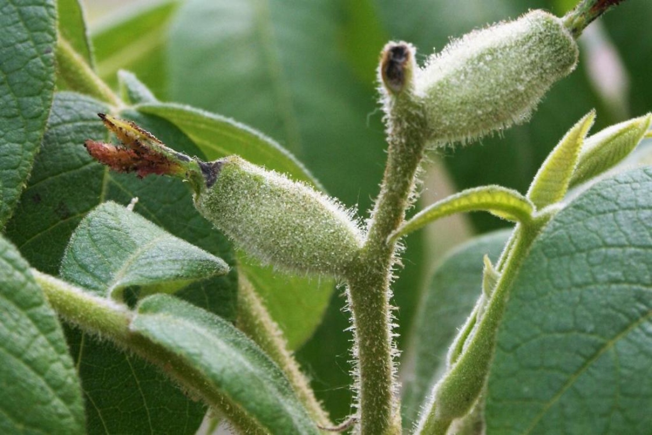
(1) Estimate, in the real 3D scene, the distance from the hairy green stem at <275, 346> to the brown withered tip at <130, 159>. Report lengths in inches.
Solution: 1.7 inches
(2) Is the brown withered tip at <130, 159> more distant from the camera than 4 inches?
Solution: yes
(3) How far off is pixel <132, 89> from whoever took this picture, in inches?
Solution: 7.9 inches
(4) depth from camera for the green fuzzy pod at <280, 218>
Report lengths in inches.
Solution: 6.1 inches
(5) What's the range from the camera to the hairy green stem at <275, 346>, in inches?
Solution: 7.3 inches
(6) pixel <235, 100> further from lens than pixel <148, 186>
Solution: yes
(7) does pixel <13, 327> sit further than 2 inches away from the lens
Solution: yes
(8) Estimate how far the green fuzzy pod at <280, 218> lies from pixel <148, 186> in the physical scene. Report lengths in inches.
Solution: 1.3 inches
